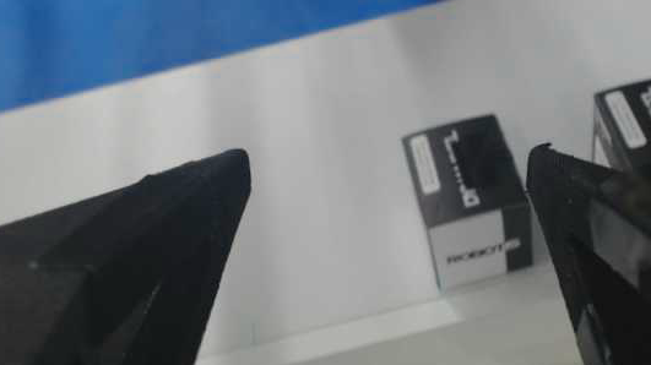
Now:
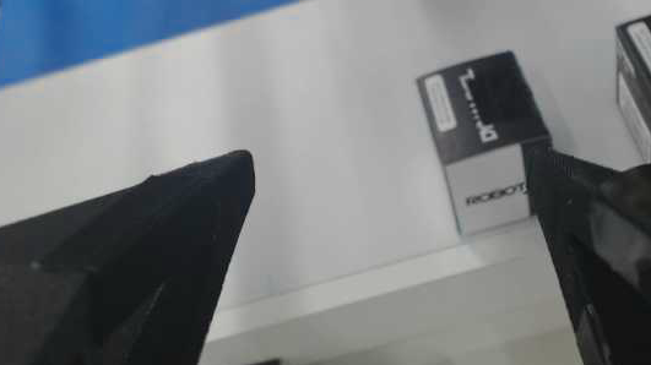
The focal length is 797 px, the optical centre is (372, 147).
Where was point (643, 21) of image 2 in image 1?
[620, 90]
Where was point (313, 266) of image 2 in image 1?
[295, 316]
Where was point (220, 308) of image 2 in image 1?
[202, 355]
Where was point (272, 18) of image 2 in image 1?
[258, 58]
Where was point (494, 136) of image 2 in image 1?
[476, 201]
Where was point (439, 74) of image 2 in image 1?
[424, 134]
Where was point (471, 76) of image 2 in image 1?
[455, 138]
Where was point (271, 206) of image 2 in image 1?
[254, 252]
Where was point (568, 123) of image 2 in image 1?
hidden
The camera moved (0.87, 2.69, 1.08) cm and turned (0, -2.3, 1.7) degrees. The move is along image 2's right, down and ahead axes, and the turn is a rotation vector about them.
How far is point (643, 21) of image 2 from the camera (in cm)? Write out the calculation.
Match in image 1: (620, 90)
Lens distortion: small
Without the rotation = (620, 90) rotated by (0, 2.3, -1.7) degrees = (654, 81)
Parallax in y = 81 − 21 = 60 px
Pixels from centre = 81 − 147 = -66 px
Depth = (focal length × move down − pixels from centre × move ahead) ÷ parallax = (797 × 2.69 − (-66) × 1.08) ÷ 60 = (2143.93 − (-71.28)) ÷ 60 = 2215.21 ÷ 60 = 36.9 cm
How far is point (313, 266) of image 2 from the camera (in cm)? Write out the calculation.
Match in image 1: (295, 316)
Lens distortion: small
Without the rotation = (295, 316) rotated by (0, 2.3, -1.7) degrees = (332, 317)
Parallax in y = 317 − 266 = 51 px
Pixels from centre = 317 − 147 = 170 px
Depth = (focal length × move down − pixels from centre × move ahead) ÷ parallax = (797 × 2.69 − 170 × 1.08) ÷ 51 = (2143.93 − 183.6) ÷ 51 = 1960.33 ÷ 51 = 38.4 cm
